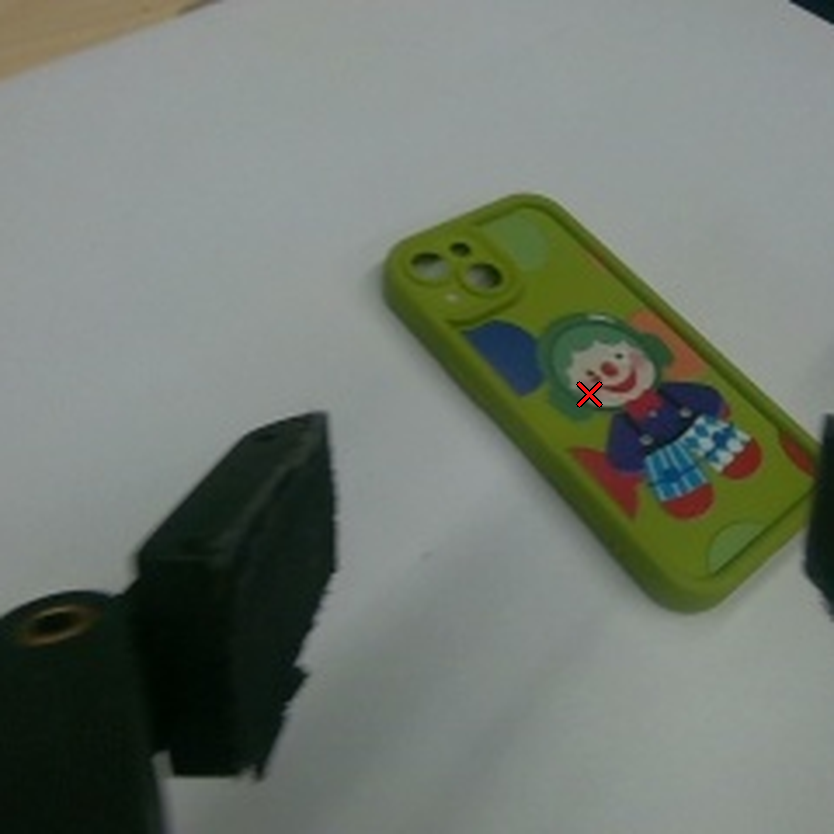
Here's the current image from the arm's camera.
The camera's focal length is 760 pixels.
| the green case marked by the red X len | 14.6cm. |
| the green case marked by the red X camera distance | 22.7cm. |
